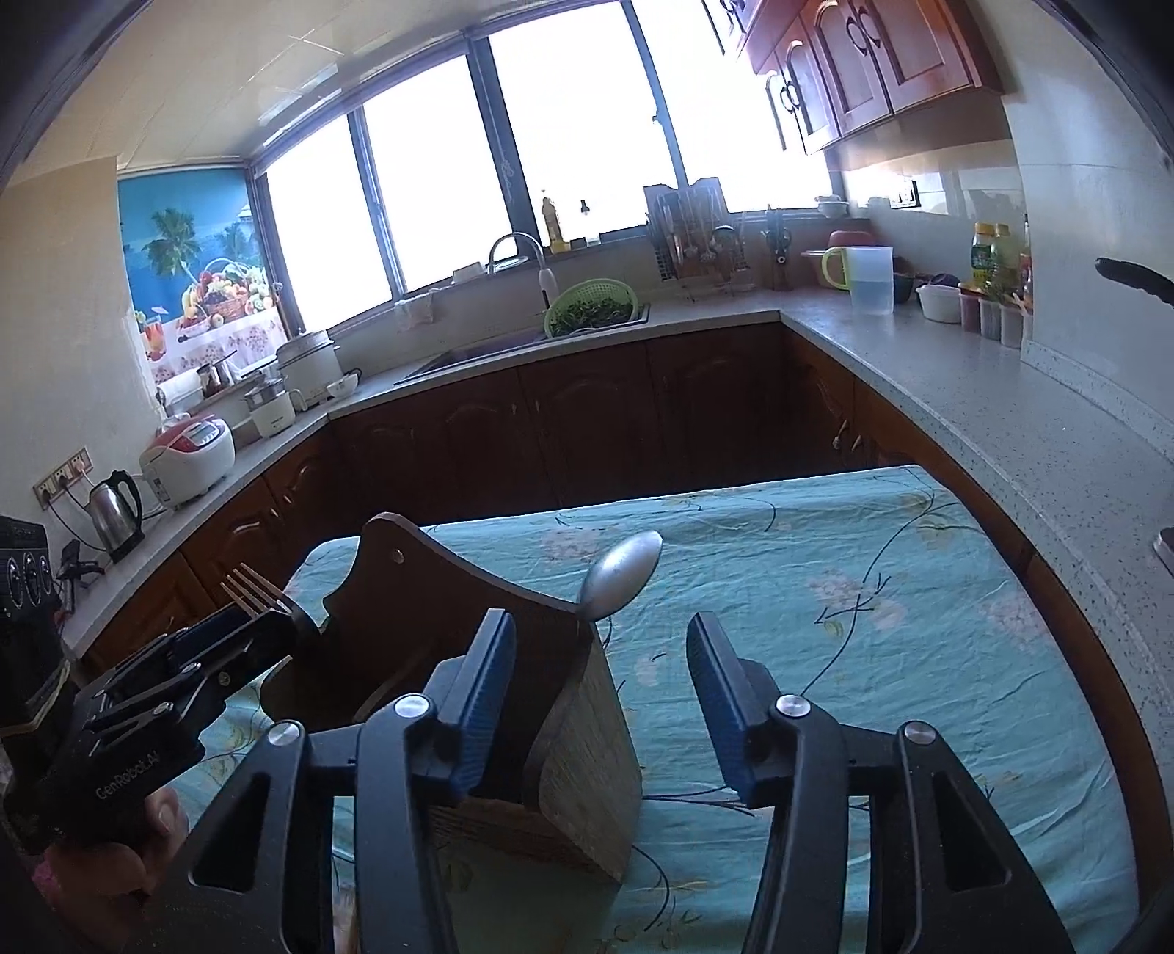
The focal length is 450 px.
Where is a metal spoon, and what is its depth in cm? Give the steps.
Location: (621, 567)
Edge pixels: (579, 616), (660, 535)
Apparent size = √((660 − 579)² + (616 − 535)²) = 115 px
Physical size ≈ 3.5 cm
Depth = focal length × physical size ÷ apparent size = 450 × 3.5 ÷ 115 = 13.7 cm
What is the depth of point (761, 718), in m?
0.070
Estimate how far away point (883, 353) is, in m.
0.535
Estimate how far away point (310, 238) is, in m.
1.503
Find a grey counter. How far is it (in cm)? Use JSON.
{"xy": [954, 382], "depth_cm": 40.6}
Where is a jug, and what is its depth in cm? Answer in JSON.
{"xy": [870, 279], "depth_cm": 72.7}
